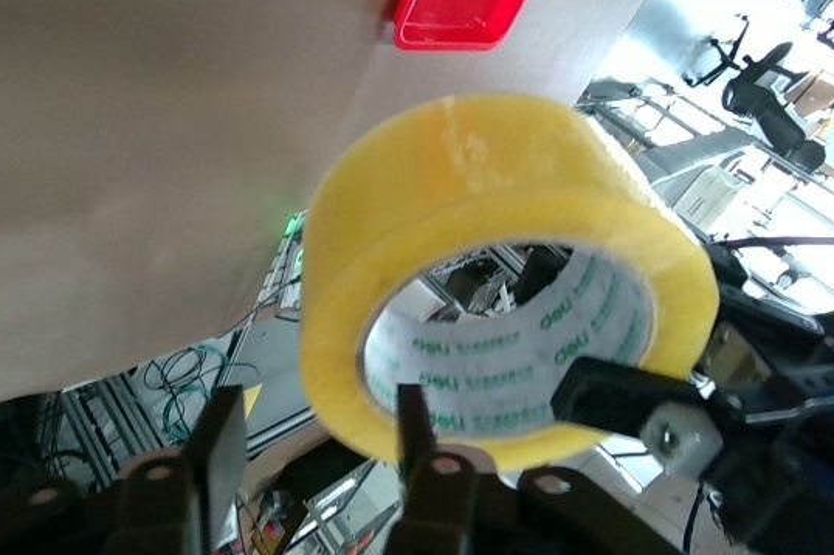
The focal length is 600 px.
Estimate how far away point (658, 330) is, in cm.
20.9
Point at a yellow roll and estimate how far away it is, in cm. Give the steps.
Pixel: (456, 175)
Endpoints: (304, 274), (715, 289)
Span in pixels = √((715 - 304)² + (289 - 274)²) = 411 px
Physical span ≈ 13.7 cm
Distance from the camera = focal length × physical span / span in pixels = 600 × 13.7 / 411 = 20.0 cm
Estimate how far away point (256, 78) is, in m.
0.707
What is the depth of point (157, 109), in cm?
64.0
